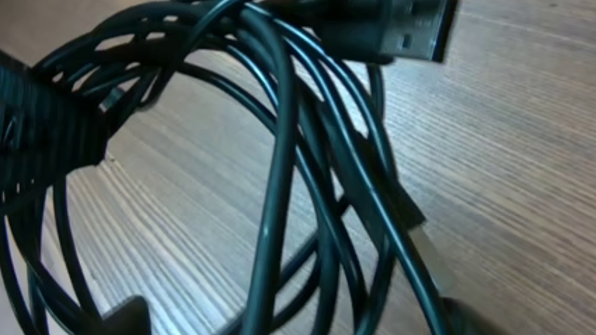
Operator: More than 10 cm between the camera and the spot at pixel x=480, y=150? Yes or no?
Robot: Yes.
